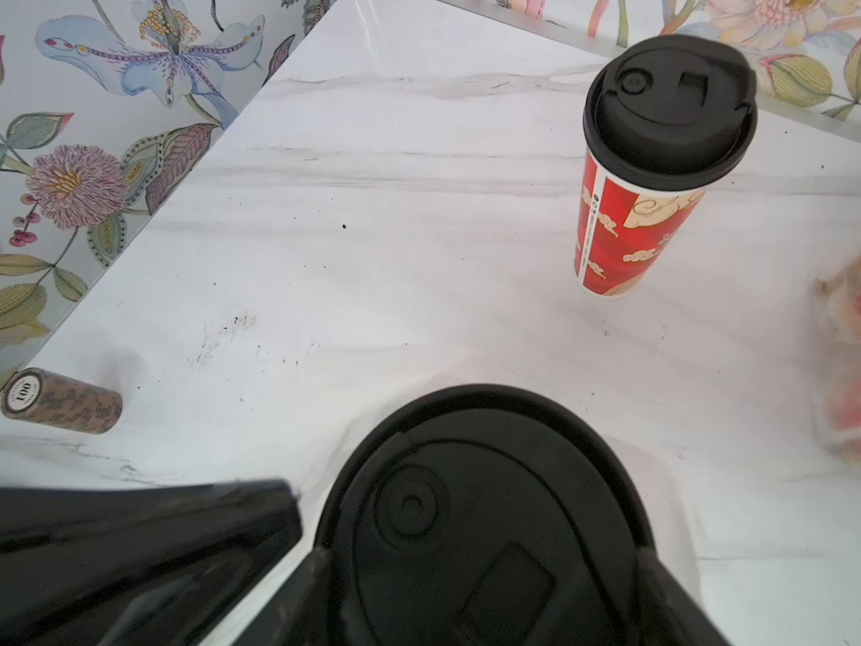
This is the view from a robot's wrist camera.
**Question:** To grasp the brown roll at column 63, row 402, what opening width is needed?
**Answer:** In reality, the brown roll at column 63, row 402 is 4.1 centimeters wide.

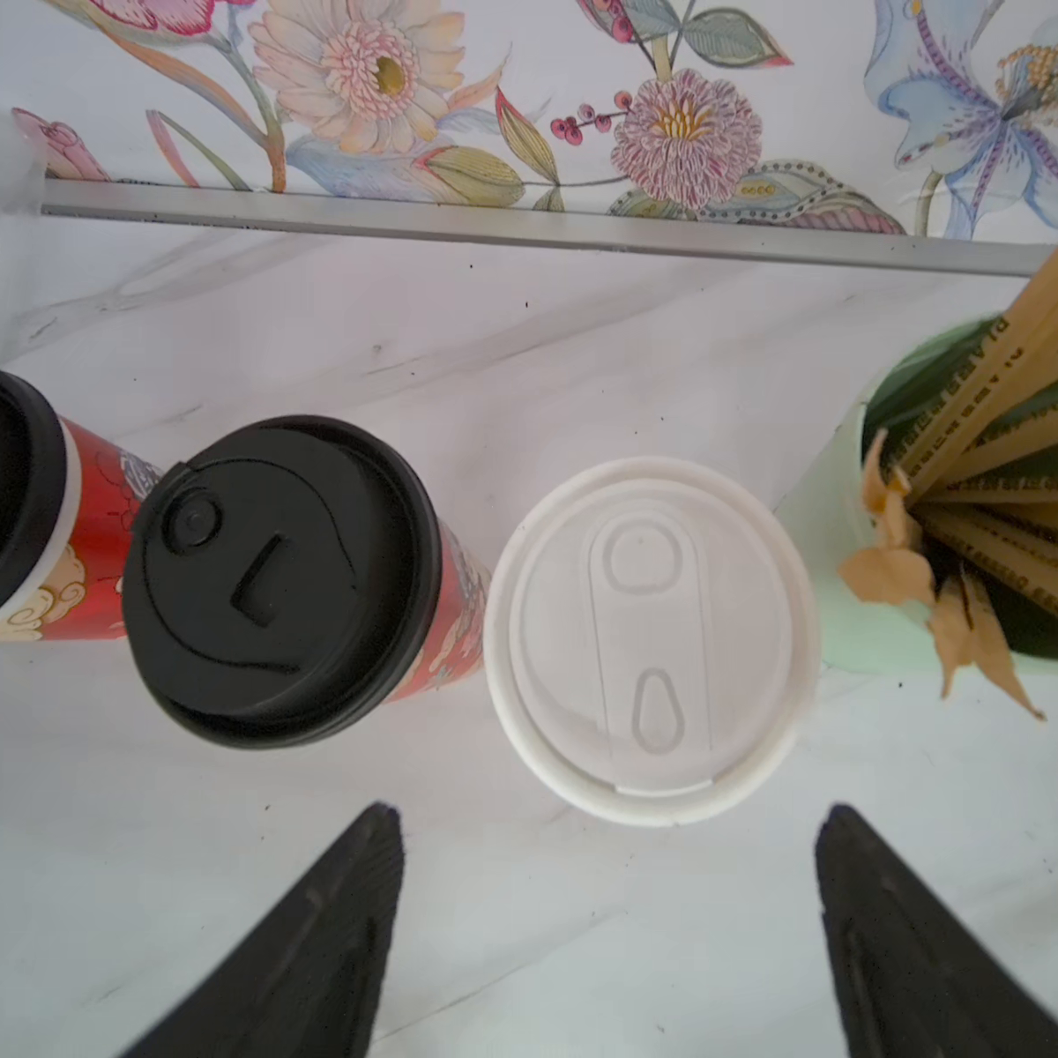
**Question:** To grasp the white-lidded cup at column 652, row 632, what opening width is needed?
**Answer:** In reality, the white-lidded cup at column 652, row 632 is 8.4 centimeters wide.

